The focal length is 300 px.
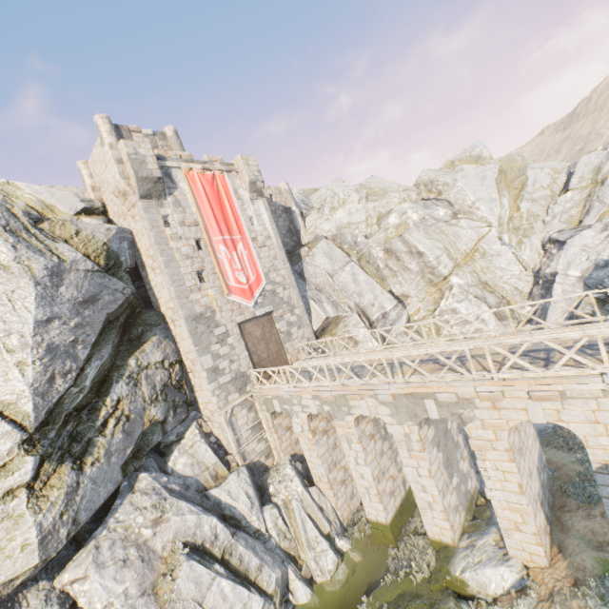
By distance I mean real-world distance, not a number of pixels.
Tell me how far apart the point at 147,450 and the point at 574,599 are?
16.3m

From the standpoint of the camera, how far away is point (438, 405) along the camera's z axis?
430 inches

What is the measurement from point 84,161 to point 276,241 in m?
16.8

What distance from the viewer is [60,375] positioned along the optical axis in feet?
38.4

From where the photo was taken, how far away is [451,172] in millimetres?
28906

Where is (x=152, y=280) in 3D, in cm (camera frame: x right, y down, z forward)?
(-855, -137, 1716)

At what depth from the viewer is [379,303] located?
25.7 meters

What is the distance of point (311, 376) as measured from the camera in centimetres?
1658

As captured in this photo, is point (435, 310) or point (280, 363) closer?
point (280, 363)

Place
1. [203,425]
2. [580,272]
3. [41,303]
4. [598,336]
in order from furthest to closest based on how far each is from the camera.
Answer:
[580,272], [203,425], [41,303], [598,336]

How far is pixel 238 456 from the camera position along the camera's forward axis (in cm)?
1636

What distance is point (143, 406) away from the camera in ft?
47.6

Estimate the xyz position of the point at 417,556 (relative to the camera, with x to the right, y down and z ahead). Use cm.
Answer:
(481, 1075, 1300)

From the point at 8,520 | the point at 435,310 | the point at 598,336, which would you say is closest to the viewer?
the point at 598,336

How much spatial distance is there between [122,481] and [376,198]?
97.6 ft

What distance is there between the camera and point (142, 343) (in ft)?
52.7

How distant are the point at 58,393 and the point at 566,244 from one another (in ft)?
99.5

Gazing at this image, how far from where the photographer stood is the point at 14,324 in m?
11.3

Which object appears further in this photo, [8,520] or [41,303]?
[41,303]

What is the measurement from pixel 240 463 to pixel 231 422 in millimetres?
2169

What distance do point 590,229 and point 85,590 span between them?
32523mm

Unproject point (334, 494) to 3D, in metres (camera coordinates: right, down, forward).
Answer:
(1.59, 10.06, 16.14)

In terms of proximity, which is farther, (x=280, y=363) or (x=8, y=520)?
(x=280, y=363)
